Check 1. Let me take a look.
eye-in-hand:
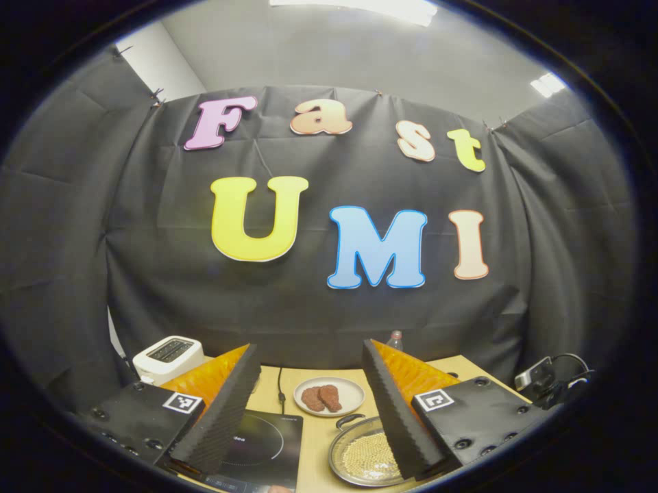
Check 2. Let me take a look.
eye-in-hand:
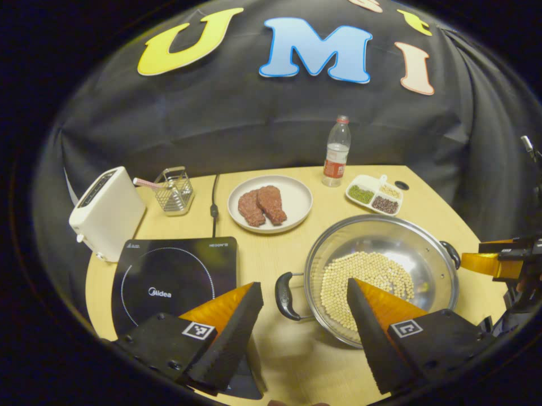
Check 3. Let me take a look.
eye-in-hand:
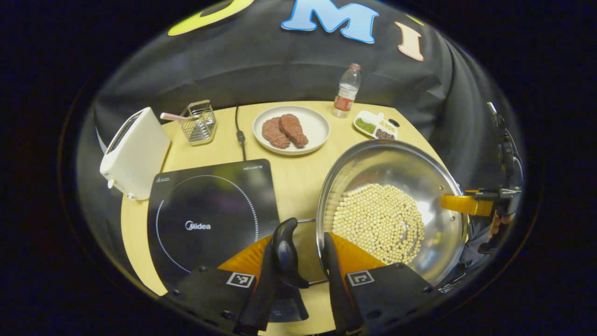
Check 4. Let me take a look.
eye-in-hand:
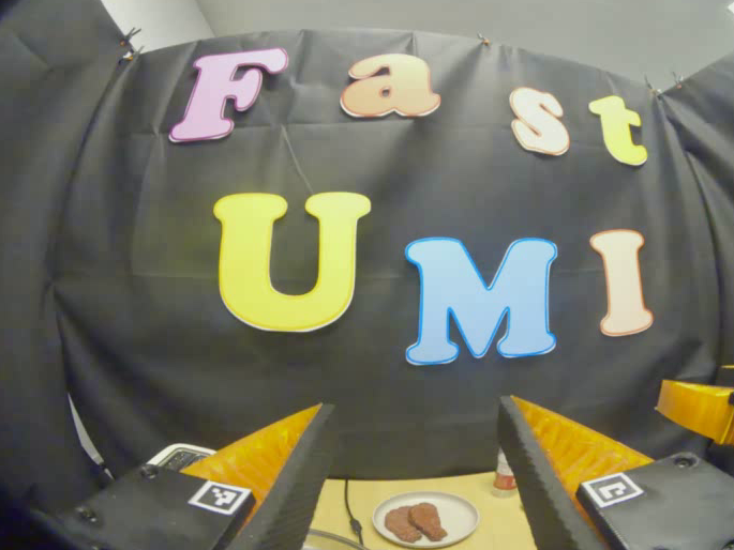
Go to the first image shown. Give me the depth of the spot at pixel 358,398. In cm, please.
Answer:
51.4 cm
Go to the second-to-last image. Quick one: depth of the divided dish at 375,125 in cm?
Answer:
44.7 cm
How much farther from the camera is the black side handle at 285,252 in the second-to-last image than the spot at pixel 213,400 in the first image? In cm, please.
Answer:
3.5 cm
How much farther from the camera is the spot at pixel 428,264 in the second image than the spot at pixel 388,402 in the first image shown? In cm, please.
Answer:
14.6 cm
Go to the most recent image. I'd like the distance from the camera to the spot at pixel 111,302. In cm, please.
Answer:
66.1 cm
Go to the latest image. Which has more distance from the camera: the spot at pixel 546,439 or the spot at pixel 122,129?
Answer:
the spot at pixel 122,129
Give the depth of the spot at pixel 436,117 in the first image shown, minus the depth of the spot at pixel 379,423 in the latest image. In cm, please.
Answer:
22.3 cm
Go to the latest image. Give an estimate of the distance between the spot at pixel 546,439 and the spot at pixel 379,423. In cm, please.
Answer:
66.3 cm
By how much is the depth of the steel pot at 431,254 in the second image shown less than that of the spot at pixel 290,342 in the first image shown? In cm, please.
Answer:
46.1 cm
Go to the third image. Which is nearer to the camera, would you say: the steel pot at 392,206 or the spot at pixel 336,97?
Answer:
the steel pot at 392,206
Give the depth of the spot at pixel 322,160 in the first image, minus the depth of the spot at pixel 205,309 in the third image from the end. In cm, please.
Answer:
67.6 cm
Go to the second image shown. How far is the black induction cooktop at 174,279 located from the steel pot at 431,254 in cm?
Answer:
45.9 cm
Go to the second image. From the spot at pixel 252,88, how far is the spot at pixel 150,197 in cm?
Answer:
50.5 cm
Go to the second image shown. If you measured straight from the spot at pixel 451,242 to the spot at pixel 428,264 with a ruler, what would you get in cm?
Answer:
17.8 cm
